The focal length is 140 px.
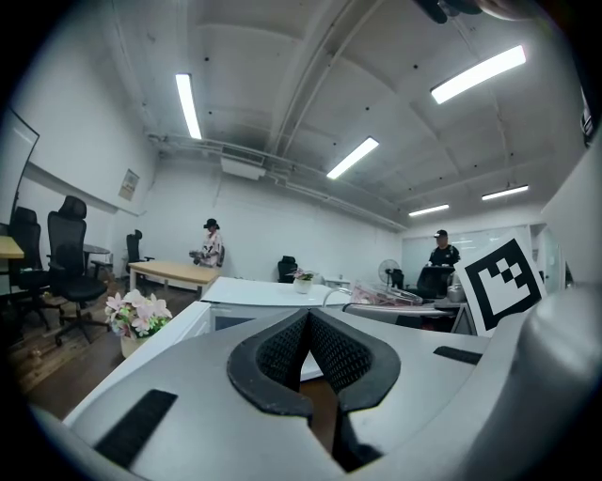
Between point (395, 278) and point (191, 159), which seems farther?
point (395, 278)

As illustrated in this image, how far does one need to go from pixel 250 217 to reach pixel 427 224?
5.898 meters

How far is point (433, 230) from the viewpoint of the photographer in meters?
4.019

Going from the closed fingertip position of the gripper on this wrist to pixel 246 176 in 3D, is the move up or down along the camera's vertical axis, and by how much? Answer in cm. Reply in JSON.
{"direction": "up", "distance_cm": 159.0}

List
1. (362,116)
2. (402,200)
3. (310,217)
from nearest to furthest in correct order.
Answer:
(362,116) → (310,217) → (402,200)

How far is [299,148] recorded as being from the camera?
3043mm

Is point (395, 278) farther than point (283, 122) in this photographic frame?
Yes

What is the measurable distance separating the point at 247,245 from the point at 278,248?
755 millimetres

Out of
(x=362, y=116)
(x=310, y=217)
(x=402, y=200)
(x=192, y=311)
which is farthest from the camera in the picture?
(x=402, y=200)

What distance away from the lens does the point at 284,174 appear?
10.183 feet

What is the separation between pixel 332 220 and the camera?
13.599ft

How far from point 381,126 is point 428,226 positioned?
13.369ft

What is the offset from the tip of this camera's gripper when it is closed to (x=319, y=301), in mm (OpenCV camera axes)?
(36, 122, 277)

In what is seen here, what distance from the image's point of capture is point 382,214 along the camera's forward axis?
472.3 centimetres

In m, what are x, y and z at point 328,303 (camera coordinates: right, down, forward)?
(0.068, 0.176, 0.369)

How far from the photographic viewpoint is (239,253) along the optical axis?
3137 mm

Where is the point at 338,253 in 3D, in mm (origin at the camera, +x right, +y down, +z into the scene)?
(1006, 387, 4111)

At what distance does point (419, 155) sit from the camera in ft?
8.164

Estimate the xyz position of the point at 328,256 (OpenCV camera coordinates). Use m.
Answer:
(0.704, 0.480, 3.984)

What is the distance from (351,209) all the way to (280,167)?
93.59 inches

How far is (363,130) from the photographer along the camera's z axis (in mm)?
2288

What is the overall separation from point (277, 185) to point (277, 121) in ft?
5.517

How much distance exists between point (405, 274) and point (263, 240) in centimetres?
511.3

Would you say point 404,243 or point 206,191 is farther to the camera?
point 404,243

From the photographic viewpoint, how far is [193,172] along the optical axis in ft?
9.234

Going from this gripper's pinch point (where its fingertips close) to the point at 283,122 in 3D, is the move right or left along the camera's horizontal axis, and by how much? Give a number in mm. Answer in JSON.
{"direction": "left", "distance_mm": 369}

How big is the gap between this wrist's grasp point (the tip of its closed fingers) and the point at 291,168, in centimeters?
309.4
